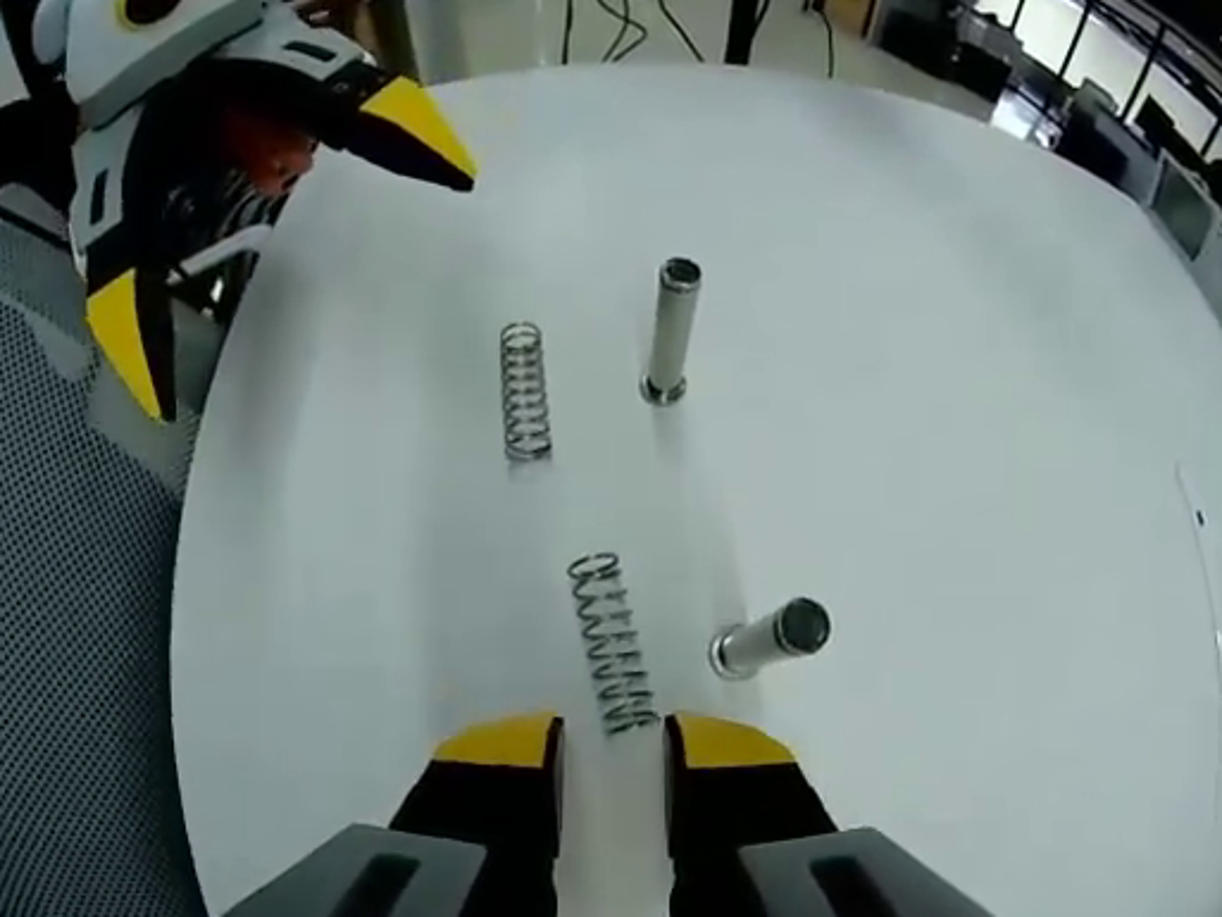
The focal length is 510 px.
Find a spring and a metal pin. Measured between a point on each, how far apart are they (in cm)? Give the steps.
Spring: pixel (611, 639), depth ≈ 14.4 cm
Metal pin: pixel (663, 382), depth ≈ 17.1 cm
Gap across the image ≈ 8.4 cm
Depth gap = 17.1 − 14.4 = 2.7 cm
Straight-line distance = √(gap across the image² + depth gap²) = √(8.4² + 2.7²) = 8.8 cm
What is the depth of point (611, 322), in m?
0.193
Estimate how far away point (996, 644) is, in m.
0.136
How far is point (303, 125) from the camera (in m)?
0.113
